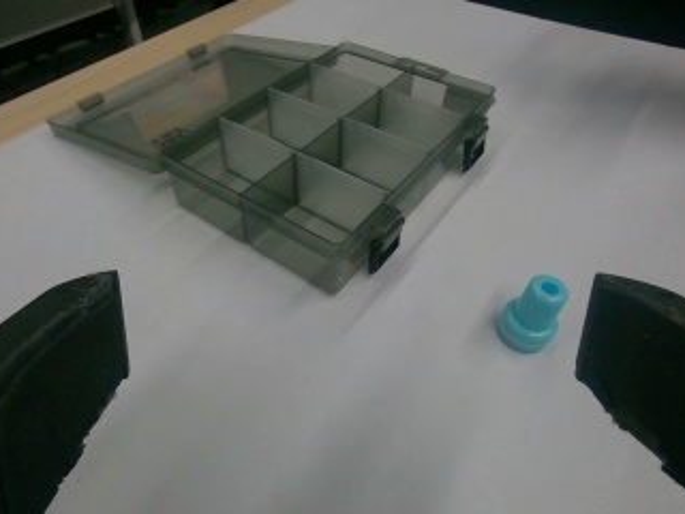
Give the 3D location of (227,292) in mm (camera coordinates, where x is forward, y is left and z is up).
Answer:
(253, 63, -19)

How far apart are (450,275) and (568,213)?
102mm

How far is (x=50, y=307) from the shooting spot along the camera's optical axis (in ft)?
0.218

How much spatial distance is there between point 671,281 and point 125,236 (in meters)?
0.321

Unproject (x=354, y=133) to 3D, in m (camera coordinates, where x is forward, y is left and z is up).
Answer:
(0.301, -0.007, 0.079)

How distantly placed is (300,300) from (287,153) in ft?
0.292

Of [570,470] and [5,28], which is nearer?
[570,470]

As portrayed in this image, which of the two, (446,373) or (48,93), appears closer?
(446,373)

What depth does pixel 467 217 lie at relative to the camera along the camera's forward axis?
11.96 inches

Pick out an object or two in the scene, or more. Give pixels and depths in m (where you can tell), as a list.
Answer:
- small blue stepped plug [534, 315]: 0.223 m
- smoky clear compartment box [328, 172]

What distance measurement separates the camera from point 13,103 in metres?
0.413

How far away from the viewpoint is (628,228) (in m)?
0.305

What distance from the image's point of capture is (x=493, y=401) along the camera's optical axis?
221mm

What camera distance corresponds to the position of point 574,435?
0.698 feet

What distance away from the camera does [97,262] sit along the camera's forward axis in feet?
0.856

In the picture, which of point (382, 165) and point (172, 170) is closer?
point (172, 170)

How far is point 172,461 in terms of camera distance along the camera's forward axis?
193mm

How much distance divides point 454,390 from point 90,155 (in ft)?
0.959
